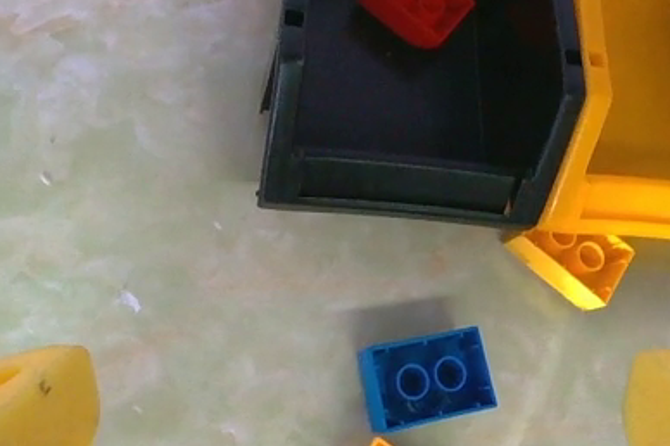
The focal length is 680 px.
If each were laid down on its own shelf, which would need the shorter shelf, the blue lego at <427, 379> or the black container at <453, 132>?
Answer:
the blue lego
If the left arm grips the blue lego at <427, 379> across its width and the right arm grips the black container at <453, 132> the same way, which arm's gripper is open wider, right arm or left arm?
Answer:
right arm
